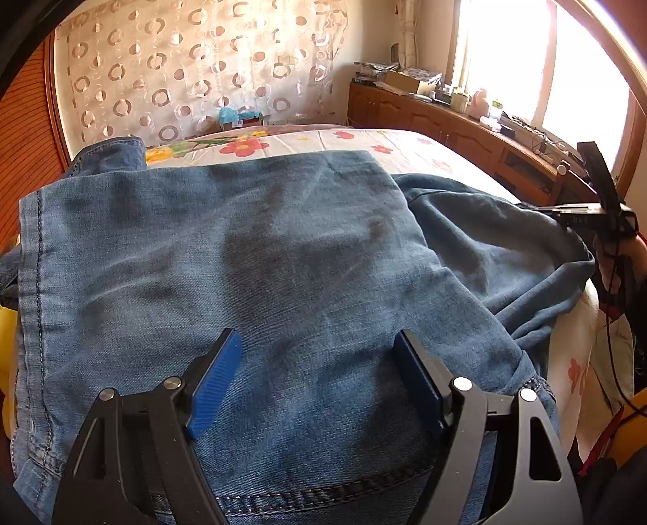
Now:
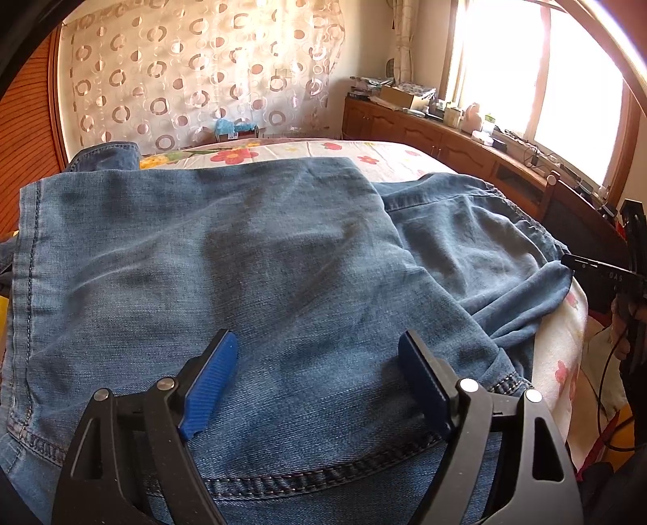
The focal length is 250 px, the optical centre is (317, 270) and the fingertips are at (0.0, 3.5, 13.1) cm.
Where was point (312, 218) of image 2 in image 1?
[337, 217]
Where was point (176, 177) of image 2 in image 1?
[188, 175]
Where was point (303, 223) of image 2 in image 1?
[328, 223]
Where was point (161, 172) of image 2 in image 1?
[172, 170]
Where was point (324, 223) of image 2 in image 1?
[349, 222]
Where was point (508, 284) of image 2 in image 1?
[526, 282]
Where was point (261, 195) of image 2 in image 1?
[282, 193]
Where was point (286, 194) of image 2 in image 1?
[307, 191]
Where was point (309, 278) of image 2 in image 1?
[337, 280]
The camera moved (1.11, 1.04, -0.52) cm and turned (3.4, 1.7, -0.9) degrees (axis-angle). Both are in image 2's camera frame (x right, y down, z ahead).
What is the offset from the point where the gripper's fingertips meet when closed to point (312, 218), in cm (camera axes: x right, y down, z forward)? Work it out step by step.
Match in image 1: (337, 217)
Lens distortion: small
With the camera's turn undone = (337, 217) rotated by (-3.4, -1.7, 0.9) degrees = (330, 233)
Disparity in x = 330 − 312 = 18 px
Pixels from centre = 330 − 317 = 13 px
Depth = (focal length × move right − pixels from centre × move ahead) ÷ disparity = (250 × 1.11 − 13 × (-0.52)) ÷ 18 = (277.5 − (-6.76)) ÷ 18 = 284.26 ÷ 18 = 15.8 cm
Right of the camera = (x − centre x) × depth ÷ focal length = (312 − 317) × 15.8 ÷ 250 = -0.3 cm
Down from the camera = (y − centre y) × depth ÷ focal length = (218 − 270) × 15.8 ÷ 250 = -3.3 cm
Offset = (right, down, depth) − fingertips = (-0.3, -3.3, 15.8) − (0.0, 3.5, 13.1) = (-0.3, -6.8, 2.7) cm
Is that point where the fingertips would close? no
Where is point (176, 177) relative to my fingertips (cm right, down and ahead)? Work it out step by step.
Match in image 1: (188, 175)
Lens distortion: too large to triangulate
Estimated depth ≈ 15.1 cm
Right of the camera ≈ -10.2 cm
Down from the camera ≈ -6.8 cm
Offset = (right, down, depth) − fingertips = (-10.2, -6.8, 15.1) − (0.0, 3.5, 13.1) = (-10.2, -10.3, 2.0) cm
Is that point where the fingertips would close? no
